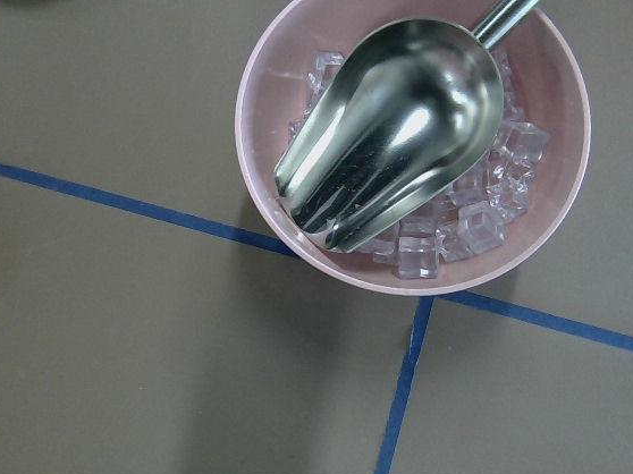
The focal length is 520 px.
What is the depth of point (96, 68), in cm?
41.0
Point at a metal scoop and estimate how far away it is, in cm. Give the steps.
Position in the image: (408, 113)
Edge pixels: (368, 36), (484, 152)
Size in pixels = √((484 - 368)² + (152 - 36)²) = 164 px
Physical size ≈ 9.5 cm
Distance = focal length · physical size / size in pixels = 520 · 9.5 / 164 = 30.1 cm
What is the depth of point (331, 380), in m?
0.370
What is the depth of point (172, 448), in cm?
36.7
